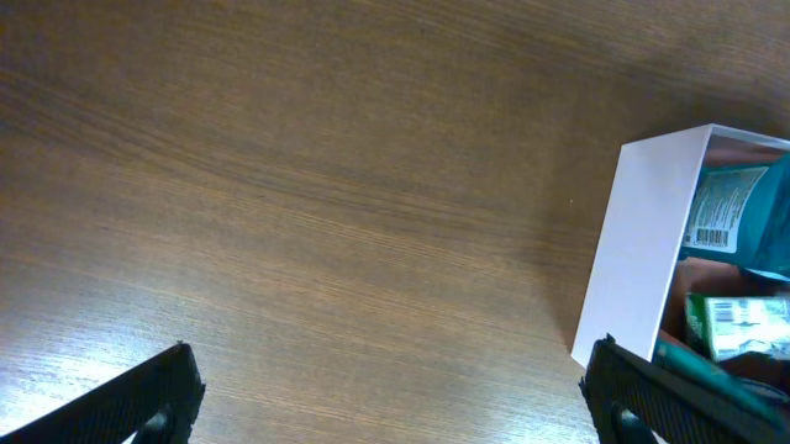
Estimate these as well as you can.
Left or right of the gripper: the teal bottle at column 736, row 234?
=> right
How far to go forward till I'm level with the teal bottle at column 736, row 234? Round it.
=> 6 in
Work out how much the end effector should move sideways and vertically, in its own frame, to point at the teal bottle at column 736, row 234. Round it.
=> right by 8 in, then down by 2 in
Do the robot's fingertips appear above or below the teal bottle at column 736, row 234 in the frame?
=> below
